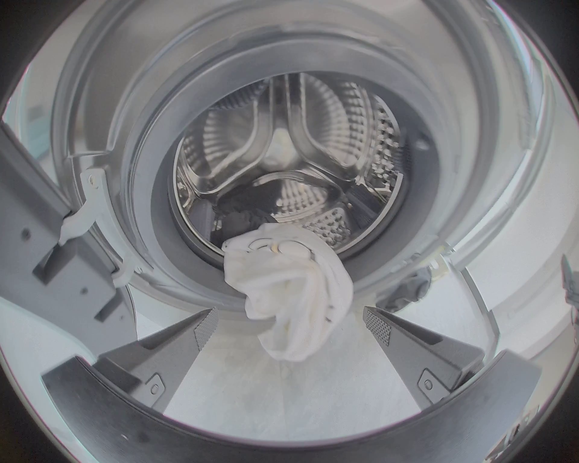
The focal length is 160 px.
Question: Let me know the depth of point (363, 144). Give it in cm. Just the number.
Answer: 28.5

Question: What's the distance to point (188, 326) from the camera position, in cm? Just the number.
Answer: 6.3

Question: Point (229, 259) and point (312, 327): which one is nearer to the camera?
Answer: point (312, 327)

